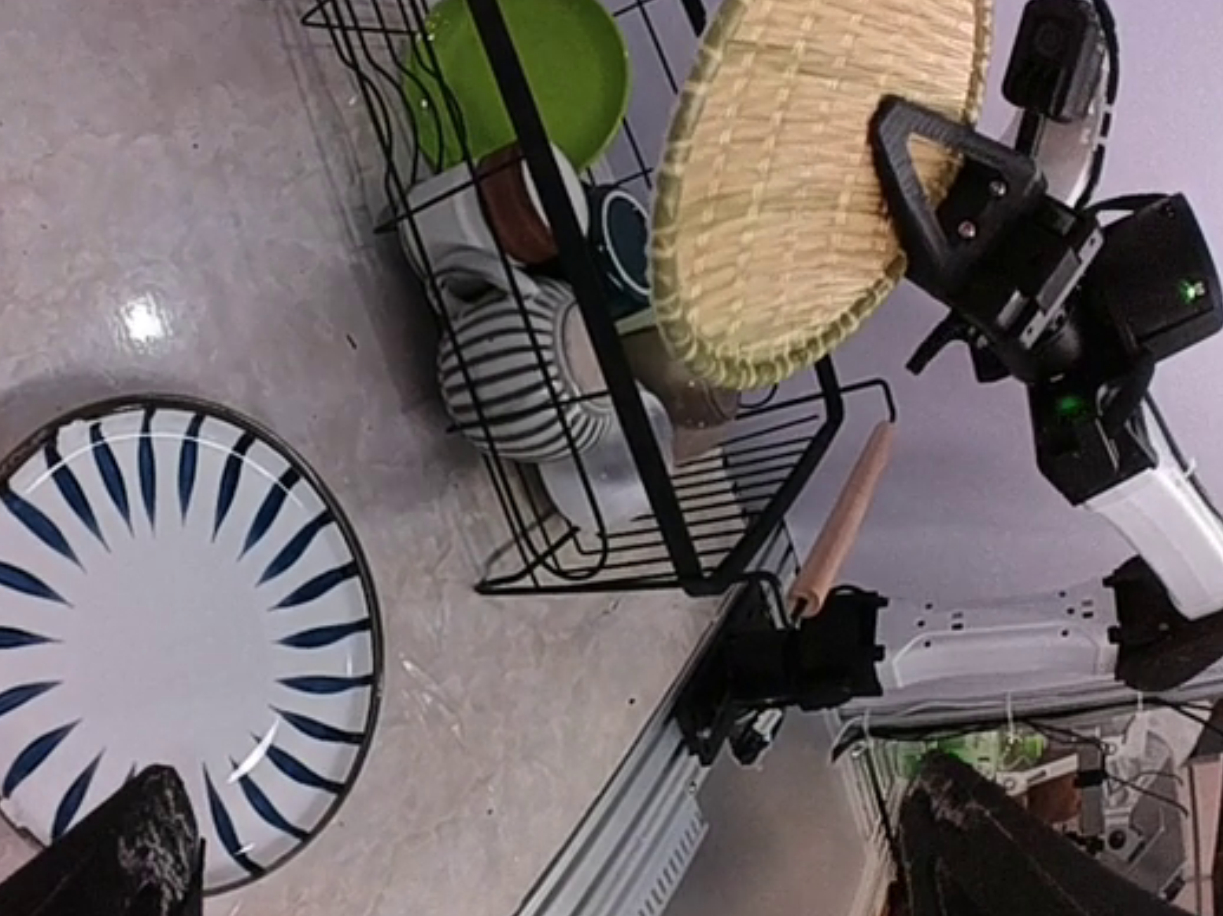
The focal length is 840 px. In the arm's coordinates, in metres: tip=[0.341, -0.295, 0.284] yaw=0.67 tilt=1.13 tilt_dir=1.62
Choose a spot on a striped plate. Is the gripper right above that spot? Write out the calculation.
Striped plate: pixel (159, 598)
Spot straight below the gripper: (2, 716)
Error right in the picture ≈ 0.065 m
Error up in the picture ≈ 0.055 m
Picture right, in the arm's axes = (cos(yaw), sin(yaw)) = (cos(0.67), sin(0.67)) = (0.784, 0.621)
Picture up, in the arm's axes = (-sin(yaw), cos(yaw)) = (-0.621, 0.784)
Move = error right × picture right + error up × picture up = 0.065 × (0.784, 0.621) + 0.055 × (-0.621, 0.784) = (0.017, 0.083) m
Goal = tip + move = (0.341, -0.295) + (0.017, 0.083) = (0.358, -0.212) m
Distance to move = √(0.017² + 0.083²) = 0.085 m
Lined up (within 0.02 m)? 0.085 ≥ 0.02, so no
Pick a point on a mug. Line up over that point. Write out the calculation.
Mug: pixel (520, 374)
Spot straight below the gripper: (2, 716)
Error right in the picture ≈ 0.215 m
Error up in the picture ≈ 0.180 m
Picture right, in the arm's axes = (cos(yaw), sin(yaw)) = (cos(0.67), sin(0.67)) = (0.784, 0.621)
Picture up, in the arm's axes = (-sin(yaw), cos(yaw)) = (-0.621, 0.784)
Move = error right × picture right + error up × picture up = 0.215 × (0.784, 0.621) + 0.180 × (-0.621, 0.784) = (0.057, 0.275) m
Goal = tip + move = (0.341, -0.295) + (0.057, 0.275) = (0.398, -0.020) m
Distance to move = √(0.057² + 0.275²) = 0.281 m
Already lined up (within 0.02 m)? 0.281 ≥ 0.02, so no
